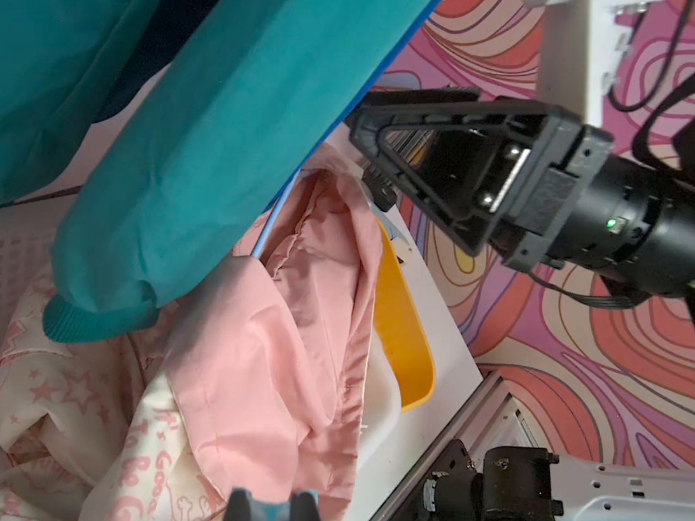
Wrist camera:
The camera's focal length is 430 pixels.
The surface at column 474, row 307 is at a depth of 81.0 cm.
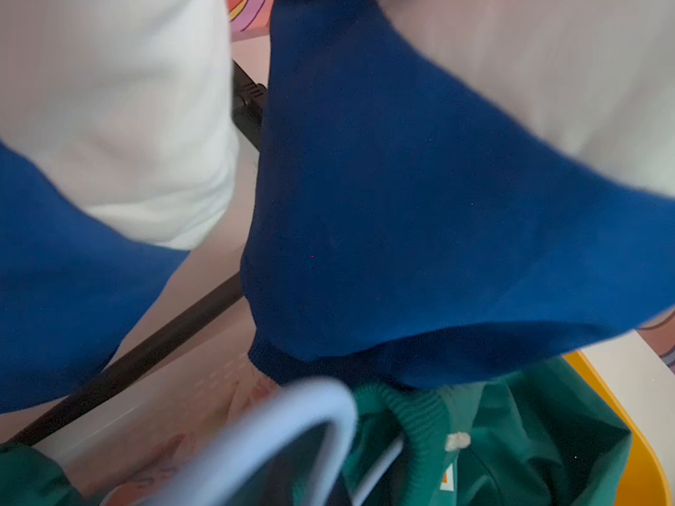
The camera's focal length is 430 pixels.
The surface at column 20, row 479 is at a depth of 17.5 cm.
